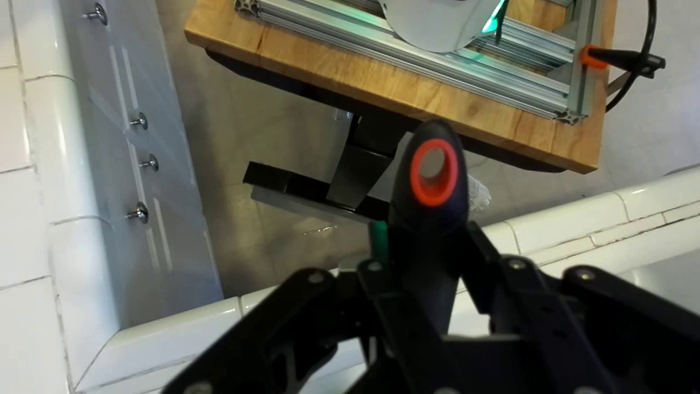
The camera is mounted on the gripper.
Find the depth of point 59,69. Round it.
Answer:
43 cm
how far away is point 279,61 from the camera in this shot
Round it.
Answer:
54 cm
How far into the scene is point 5,293, counting from the camera? Round it.
Answer:
37 cm
please estimate depth for point 77,68
Round it.
Answer:
46 cm
